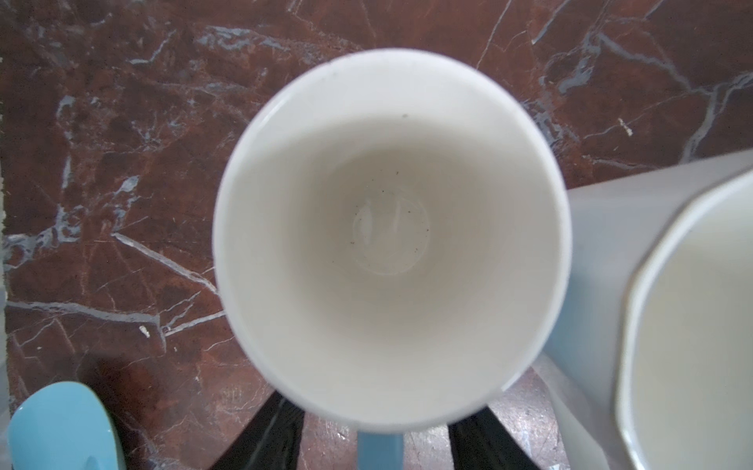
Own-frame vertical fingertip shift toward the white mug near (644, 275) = up
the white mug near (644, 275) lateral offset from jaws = right 5.2 centimetres
